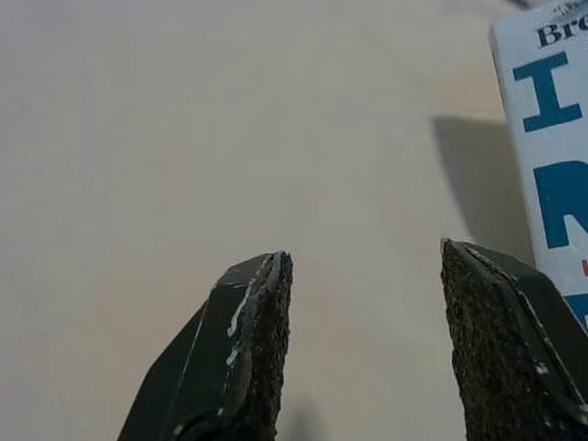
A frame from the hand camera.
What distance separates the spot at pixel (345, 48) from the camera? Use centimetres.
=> 36.8
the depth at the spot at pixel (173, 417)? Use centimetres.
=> 6.2
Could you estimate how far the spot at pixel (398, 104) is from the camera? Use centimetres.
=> 31.8
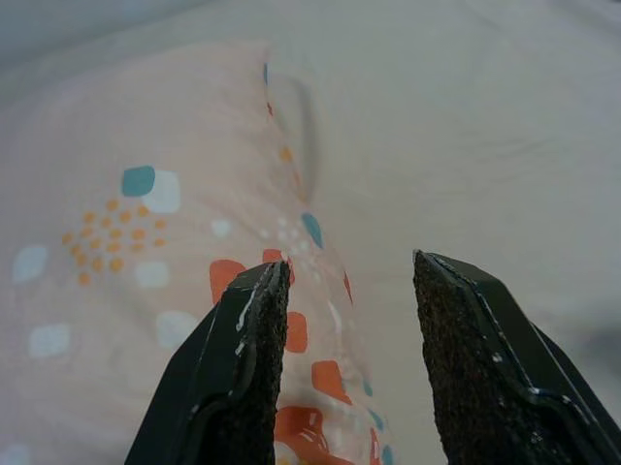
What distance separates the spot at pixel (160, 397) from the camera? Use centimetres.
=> 6.5
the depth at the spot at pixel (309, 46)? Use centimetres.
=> 60.9
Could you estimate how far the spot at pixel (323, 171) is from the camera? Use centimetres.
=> 45.1
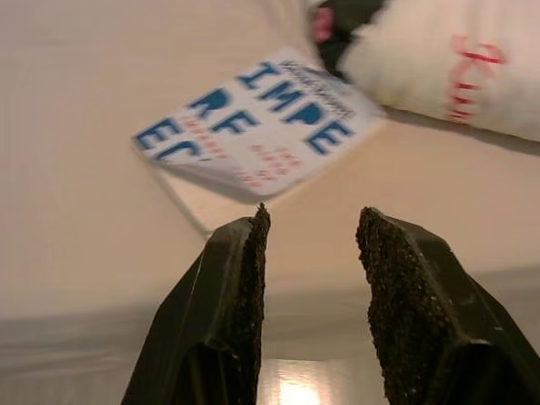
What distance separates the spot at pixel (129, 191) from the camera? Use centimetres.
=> 34.0
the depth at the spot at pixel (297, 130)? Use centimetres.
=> 36.8
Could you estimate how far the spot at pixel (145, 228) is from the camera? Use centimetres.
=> 32.8
